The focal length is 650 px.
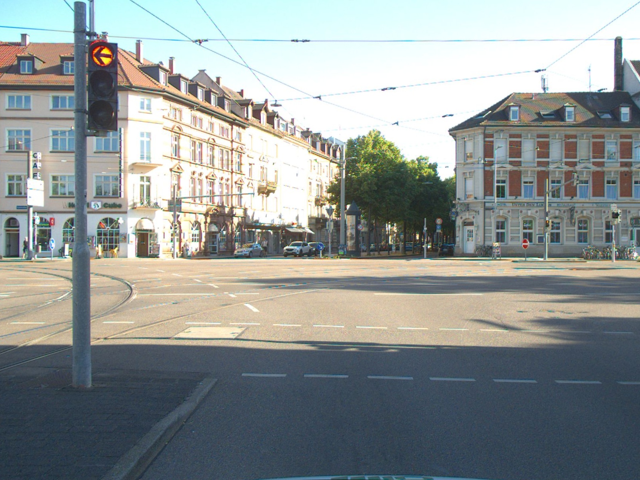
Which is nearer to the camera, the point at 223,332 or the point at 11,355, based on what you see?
the point at 11,355

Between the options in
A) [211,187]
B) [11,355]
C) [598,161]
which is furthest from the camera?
[211,187]

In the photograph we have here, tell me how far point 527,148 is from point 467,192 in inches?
254

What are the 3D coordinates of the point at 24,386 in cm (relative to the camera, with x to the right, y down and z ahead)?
(-285, 134, 637)

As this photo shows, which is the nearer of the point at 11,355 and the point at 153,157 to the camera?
the point at 11,355

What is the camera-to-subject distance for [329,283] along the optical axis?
19820mm

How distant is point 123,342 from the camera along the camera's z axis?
875cm

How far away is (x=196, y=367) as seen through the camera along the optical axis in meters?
7.34

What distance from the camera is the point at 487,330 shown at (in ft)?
34.7

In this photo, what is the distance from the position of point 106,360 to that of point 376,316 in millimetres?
5659

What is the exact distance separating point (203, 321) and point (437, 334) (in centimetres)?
392

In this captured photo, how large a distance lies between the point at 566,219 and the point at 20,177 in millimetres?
48767

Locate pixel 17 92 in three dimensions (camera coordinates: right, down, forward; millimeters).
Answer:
(-26639, -12430, 58086)

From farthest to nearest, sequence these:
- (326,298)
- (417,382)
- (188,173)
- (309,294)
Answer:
(188,173) > (309,294) > (326,298) > (417,382)

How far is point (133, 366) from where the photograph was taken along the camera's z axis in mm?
7282

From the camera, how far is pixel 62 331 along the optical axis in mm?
9974

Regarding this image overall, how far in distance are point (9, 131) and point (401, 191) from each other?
37.9 metres

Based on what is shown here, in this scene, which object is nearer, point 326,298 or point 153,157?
point 326,298

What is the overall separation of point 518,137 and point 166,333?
52540 millimetres

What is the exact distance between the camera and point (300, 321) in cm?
1121

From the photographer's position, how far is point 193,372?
7.07m

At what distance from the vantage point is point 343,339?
9.36m

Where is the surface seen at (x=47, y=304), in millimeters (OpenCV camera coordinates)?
(-5795, 1304, 14001)
